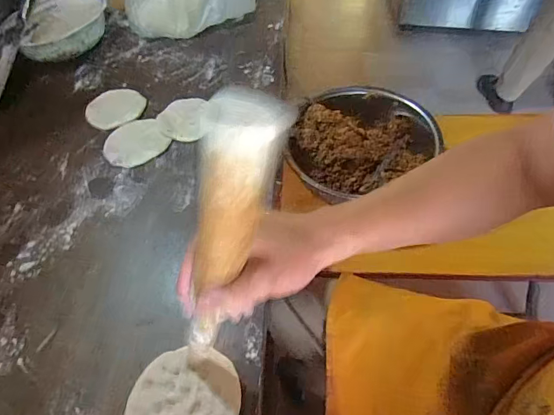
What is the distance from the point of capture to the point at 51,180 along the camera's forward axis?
0.607 metres

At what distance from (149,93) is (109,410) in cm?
55.1

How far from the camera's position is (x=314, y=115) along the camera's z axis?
0.775 meters

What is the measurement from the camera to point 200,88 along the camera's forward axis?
0.743 meters

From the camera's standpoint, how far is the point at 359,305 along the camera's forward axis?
588 mm

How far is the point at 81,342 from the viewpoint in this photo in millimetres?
441

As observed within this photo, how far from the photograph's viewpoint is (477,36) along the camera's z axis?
214.8 cm

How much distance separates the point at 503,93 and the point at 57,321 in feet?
5.796

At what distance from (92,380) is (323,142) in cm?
52.6

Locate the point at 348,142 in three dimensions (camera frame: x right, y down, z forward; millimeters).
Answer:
(129, -120, 730)

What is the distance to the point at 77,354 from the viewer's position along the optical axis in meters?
0.434

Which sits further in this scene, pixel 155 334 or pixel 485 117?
pixel 485 117

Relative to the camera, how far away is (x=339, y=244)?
32.7cm

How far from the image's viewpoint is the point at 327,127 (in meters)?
0.755

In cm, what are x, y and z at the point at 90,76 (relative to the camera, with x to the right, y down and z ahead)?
(-37.8, -26.7, 78.8)

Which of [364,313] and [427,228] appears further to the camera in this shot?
[364,313]

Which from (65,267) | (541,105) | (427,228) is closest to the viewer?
(427,228)

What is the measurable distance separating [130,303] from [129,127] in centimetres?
32.1

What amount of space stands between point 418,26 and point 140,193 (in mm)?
2086

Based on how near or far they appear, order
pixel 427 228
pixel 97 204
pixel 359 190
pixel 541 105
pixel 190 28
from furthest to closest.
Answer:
pixel 541 105
pixel 190 28
pixel 359 190
pixel 97 204
pixel 427 228

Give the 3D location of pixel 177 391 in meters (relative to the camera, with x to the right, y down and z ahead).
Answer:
(-0.099, 0.181, 0.400)

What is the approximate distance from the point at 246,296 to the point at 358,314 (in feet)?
1.101
